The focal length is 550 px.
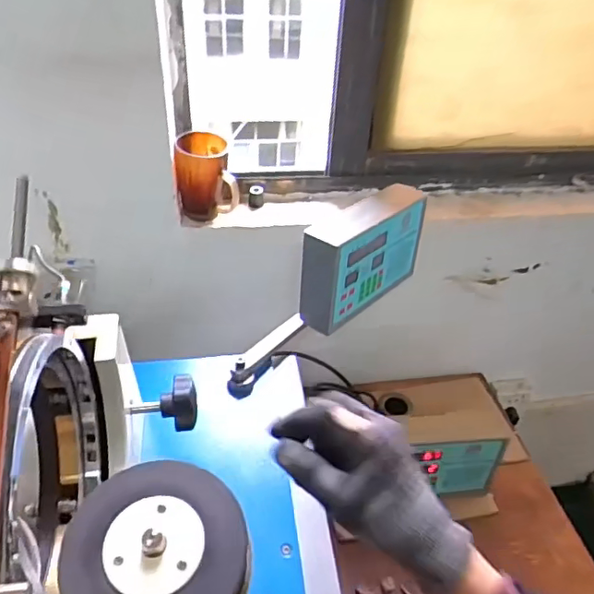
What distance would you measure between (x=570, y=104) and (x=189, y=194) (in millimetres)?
641

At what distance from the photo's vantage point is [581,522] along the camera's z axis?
156.6cm

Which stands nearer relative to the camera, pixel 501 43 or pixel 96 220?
pixel 501 43

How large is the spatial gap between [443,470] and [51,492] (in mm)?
597

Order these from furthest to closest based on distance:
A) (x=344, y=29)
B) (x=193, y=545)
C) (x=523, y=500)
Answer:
1. (x=523, y=500)
2. (x=344, y=29)
3. (x=193, y=545)

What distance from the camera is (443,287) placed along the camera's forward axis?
982 mm

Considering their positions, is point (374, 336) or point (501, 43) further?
point (374, 336)

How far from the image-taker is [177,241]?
2.972ft

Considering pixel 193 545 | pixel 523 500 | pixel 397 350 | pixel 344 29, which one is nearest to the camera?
pixel 193 545

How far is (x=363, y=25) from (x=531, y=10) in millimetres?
250

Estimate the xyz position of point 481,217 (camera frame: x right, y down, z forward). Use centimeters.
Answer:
(30.0, -13.0, 88.9)

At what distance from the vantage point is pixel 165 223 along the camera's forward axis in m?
0.906

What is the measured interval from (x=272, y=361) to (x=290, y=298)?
0.100 metres

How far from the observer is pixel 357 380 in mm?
1055

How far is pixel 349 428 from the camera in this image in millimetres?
367

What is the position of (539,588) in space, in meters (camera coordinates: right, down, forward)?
(0.379, 0.456, 0.859)

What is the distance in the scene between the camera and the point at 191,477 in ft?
1.420

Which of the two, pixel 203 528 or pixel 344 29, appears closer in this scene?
pixel 203 528

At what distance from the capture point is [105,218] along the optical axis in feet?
3.005

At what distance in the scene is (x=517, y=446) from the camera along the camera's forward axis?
980mm

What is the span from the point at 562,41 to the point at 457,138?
8.02 inches

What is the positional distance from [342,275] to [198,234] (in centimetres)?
29.3

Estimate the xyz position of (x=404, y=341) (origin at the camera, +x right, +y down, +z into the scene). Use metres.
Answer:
(0.202, 0.084, 1.026)
